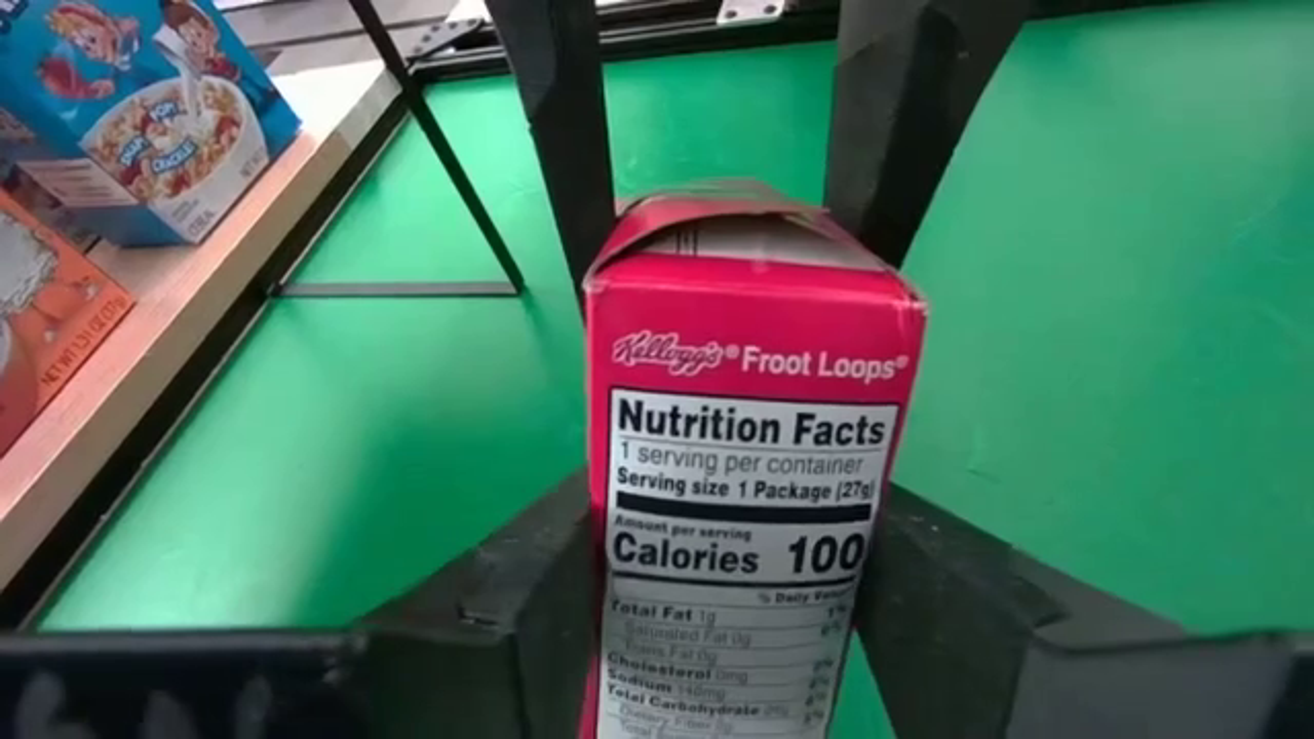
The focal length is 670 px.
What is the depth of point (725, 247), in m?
0.085
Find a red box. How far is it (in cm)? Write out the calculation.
Location: (754, 321)
Endpoints: (590, 461), (890, 463)
Size in the image = sqrt((890 - 590)^2 + (463 - 461)^2) = 300 px
Physical size ≈ 3.8 cm
Distance from the camera = focal length * physical size / size in the image = 670 * 3.8 / 300 = 8.5 cm
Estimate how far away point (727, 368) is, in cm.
8.0
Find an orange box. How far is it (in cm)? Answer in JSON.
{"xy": [62, 300], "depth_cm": 19.5}
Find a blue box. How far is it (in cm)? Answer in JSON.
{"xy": [116, 64], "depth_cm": 20.0}
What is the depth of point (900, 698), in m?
0.082
